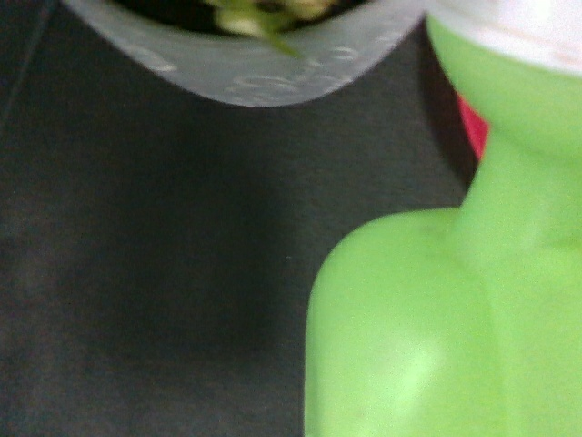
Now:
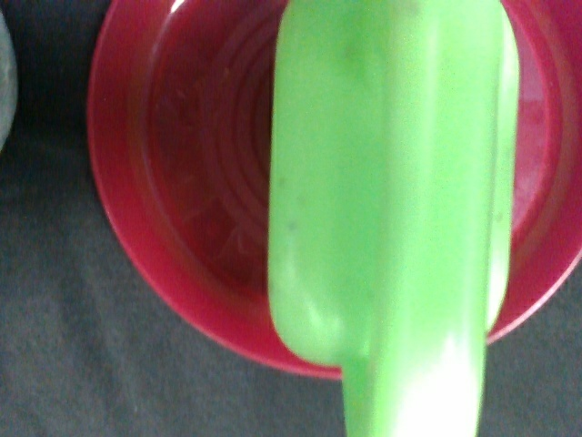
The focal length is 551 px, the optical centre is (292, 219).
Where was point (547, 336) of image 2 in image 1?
out of view
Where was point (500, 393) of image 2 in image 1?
out of view
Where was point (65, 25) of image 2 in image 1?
out of view
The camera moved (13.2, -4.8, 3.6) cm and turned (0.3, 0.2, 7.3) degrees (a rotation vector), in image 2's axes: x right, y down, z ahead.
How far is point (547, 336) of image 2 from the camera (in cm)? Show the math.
Match in image 1: out of view, so can't triangulate
Depth ≈ 21.5 cm
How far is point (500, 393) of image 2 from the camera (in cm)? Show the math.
Match in image 1: out of view, so can't triangulate
Depth ≈ 21.6 cm
